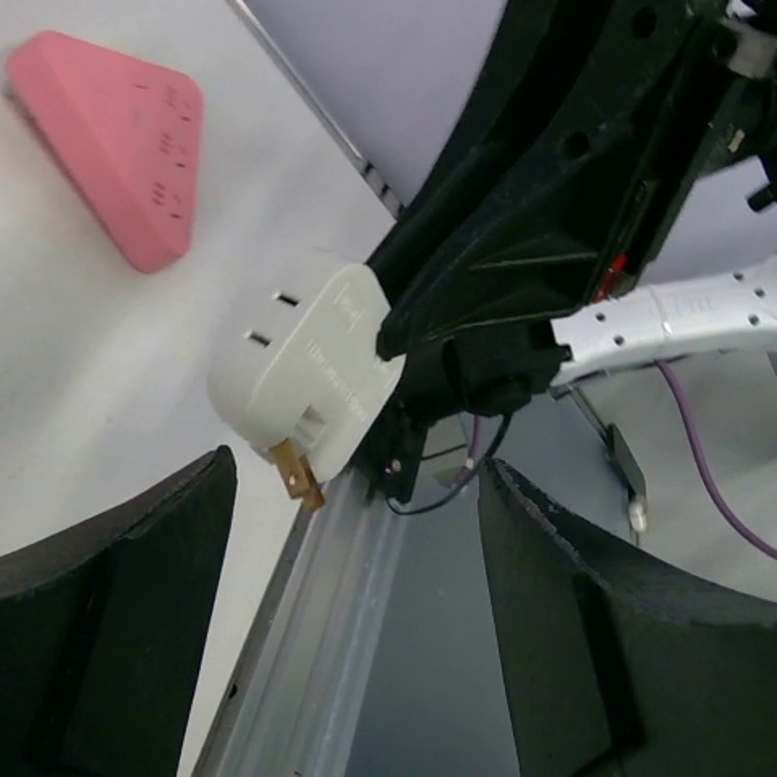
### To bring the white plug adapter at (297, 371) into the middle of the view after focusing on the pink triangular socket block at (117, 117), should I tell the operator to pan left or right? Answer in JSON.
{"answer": "right"}

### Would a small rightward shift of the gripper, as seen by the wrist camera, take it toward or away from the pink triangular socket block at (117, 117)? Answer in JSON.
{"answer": "away from"}

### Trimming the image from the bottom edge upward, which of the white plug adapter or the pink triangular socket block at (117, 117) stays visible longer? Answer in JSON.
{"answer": "the pink triangular socket block"}

